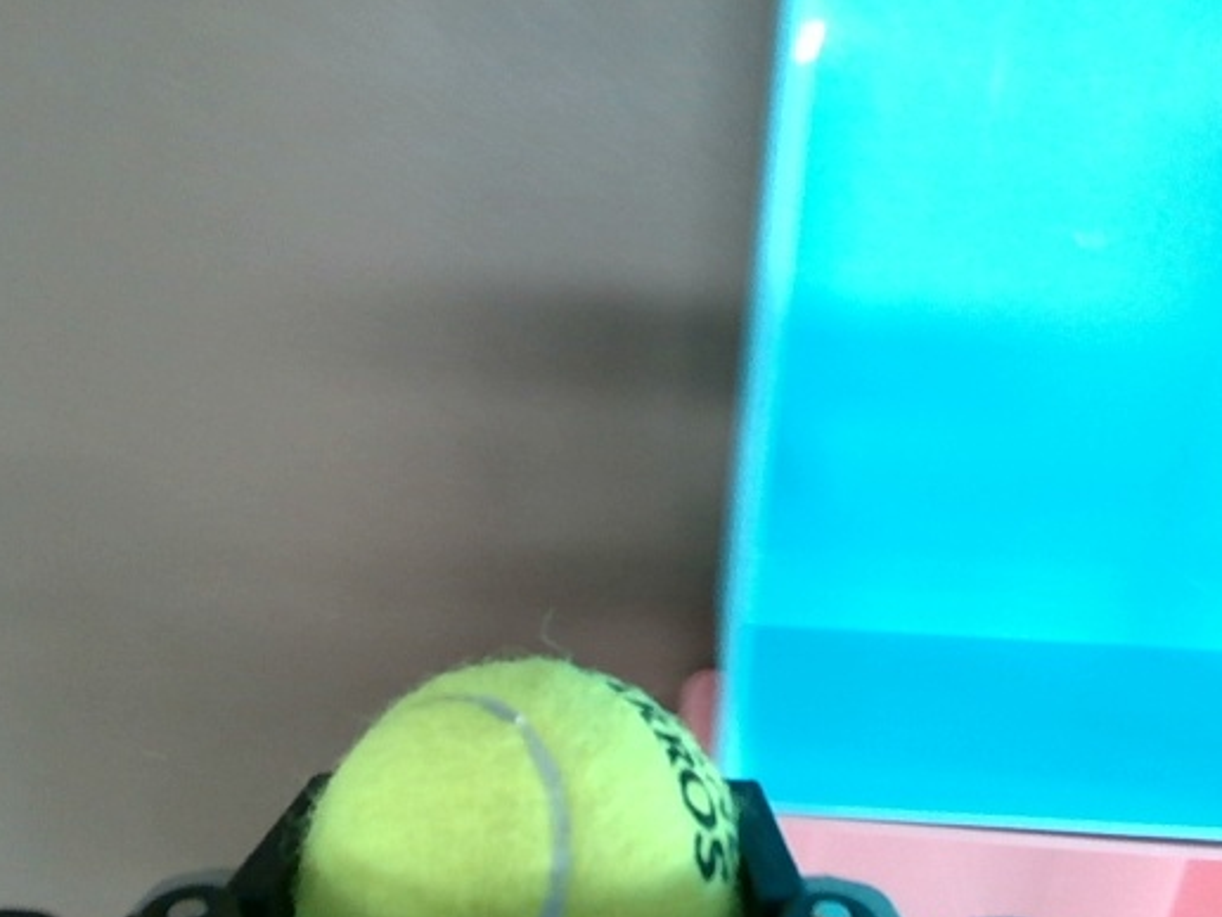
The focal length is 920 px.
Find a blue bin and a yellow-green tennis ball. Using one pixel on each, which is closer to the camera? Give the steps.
Blue bin: at (1040, 591), depth ≈ 34.8 cm
Yellow-green tennis ball: at (519, 873), depth ≈ 11.3 cm
Compare the depths: 11.3 < 34.8
Closer to the camera: yellow-green tennis ball
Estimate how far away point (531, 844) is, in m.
0.114
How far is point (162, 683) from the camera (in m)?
0.371
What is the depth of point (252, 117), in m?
0.301
